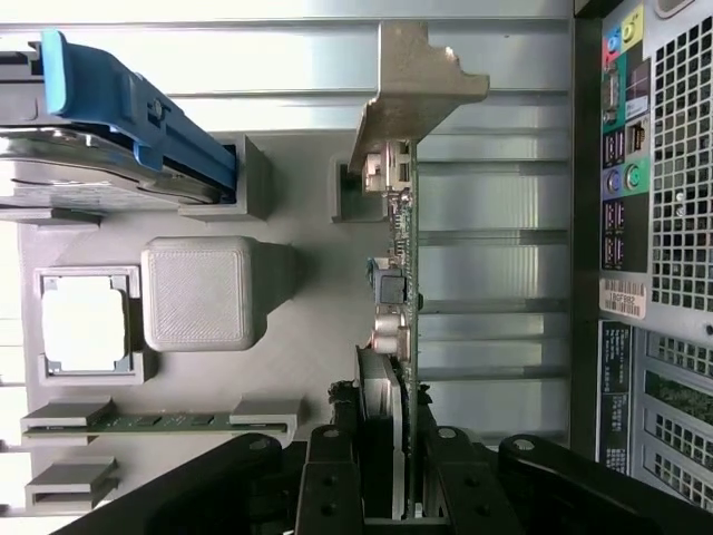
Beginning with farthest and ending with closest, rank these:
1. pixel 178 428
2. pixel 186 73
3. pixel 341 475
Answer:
pixel 186 73, pixel 178 428, pixel 341 475

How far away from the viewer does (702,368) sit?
19.3 cm

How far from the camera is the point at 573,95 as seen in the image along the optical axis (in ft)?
0.763

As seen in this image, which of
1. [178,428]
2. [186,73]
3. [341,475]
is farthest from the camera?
[186,73]

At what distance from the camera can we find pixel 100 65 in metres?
0.093

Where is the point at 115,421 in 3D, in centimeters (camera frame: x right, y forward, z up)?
(-13.1, 23.6, -8.1)

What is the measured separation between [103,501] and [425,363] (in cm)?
20.4

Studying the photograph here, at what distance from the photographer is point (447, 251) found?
0.833 feet

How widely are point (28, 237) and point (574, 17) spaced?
0.323 meters

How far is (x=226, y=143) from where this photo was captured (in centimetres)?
20.6

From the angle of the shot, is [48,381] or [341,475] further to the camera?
[48,381]

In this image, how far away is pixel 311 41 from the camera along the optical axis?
0.247 m

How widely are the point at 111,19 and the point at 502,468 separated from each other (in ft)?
0.972

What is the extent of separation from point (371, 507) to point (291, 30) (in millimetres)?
242

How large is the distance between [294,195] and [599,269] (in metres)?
0.173

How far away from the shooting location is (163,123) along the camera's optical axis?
126 millimetres

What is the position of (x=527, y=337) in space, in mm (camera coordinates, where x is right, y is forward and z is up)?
(101, 256, -38)

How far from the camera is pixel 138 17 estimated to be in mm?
247

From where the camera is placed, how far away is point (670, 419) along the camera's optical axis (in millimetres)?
214

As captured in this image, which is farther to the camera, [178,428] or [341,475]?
[178,428]

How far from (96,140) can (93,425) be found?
18.5 cm

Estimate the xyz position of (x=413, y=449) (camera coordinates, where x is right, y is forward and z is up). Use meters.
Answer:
(0.016, 0.118, -0.048)
